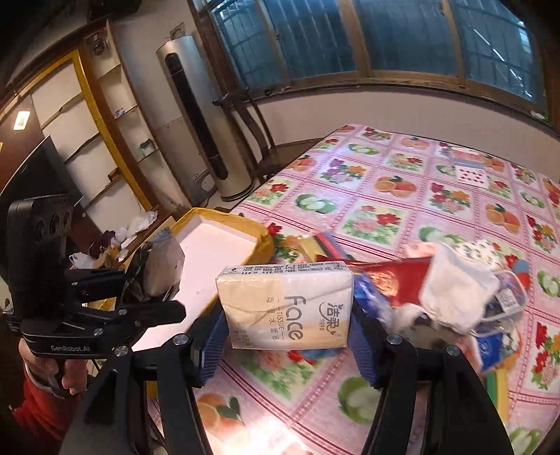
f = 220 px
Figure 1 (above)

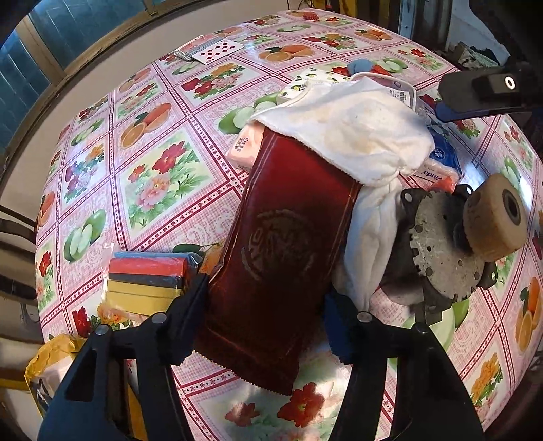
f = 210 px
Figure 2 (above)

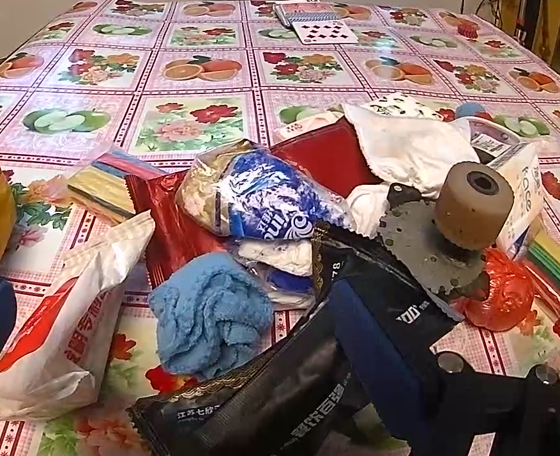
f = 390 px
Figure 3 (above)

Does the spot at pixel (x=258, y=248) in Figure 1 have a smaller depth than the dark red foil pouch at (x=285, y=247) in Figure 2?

no

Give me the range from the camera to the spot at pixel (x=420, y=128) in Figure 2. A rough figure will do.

about 0.08 m

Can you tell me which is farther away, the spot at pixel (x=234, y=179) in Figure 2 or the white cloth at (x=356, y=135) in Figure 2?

the spot at pixel (x=234, y=179) in Figure 2

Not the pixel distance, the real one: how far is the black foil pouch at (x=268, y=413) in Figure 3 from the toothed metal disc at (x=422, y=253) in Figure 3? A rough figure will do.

about 0.09 m

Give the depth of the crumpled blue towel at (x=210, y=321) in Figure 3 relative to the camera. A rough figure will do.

about 0.16 m

